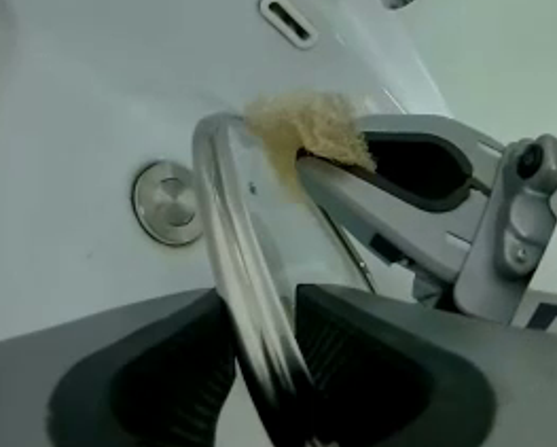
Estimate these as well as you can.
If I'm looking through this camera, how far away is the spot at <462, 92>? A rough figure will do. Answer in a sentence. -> The spot at <462, 92> sits about 61 cm away.
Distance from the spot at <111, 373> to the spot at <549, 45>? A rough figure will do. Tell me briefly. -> Looks like 85 cm.
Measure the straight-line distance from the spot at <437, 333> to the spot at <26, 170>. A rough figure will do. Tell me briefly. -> Around 19 cm.
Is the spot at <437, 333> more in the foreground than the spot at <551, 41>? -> yes
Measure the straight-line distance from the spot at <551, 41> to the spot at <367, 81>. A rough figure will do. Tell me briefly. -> About 61 cm apart.
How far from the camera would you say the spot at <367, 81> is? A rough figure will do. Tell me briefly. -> About 26 cm from the camera.
